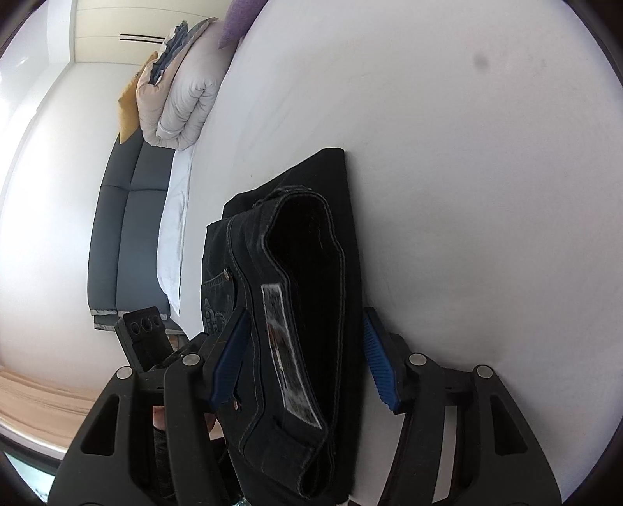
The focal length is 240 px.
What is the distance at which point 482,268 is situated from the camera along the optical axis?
8.6 cm

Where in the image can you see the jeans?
(311, 233)

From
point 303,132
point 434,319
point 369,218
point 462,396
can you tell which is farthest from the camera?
point 303,132

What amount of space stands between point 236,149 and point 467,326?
1.405ft

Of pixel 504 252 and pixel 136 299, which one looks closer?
pixel 504 252

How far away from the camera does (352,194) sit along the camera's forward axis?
6.21 inches

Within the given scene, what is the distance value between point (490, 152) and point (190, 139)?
56.45 inches

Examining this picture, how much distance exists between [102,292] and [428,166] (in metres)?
2.015

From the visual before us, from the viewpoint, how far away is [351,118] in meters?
0.161

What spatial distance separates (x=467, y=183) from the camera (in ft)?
0.303

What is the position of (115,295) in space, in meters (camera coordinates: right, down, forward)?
(-1.409, 0.291, 1.376)

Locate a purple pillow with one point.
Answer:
(237, 19)

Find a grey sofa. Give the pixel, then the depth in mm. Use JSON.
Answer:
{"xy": [124, 233], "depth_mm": 1444}

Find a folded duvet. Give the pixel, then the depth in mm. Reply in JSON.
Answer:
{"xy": [182, 104], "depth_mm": 816}

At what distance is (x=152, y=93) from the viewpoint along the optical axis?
72.1cm

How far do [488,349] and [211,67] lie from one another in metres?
1.141

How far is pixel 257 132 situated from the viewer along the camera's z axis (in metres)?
0.315

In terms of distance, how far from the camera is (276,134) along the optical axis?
0.862 ft

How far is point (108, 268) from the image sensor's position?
4.471ft

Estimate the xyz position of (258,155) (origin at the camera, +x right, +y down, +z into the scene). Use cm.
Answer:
(-6.1, -13.8, 30.2)
